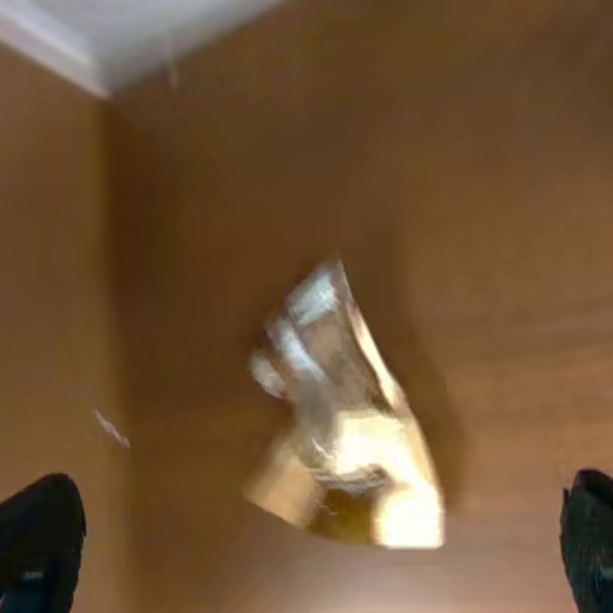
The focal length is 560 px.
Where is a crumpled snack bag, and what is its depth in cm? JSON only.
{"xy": [346, 433], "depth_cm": 44.1}
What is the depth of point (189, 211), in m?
0.604
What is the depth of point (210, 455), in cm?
54.9
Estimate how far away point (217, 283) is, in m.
0.574
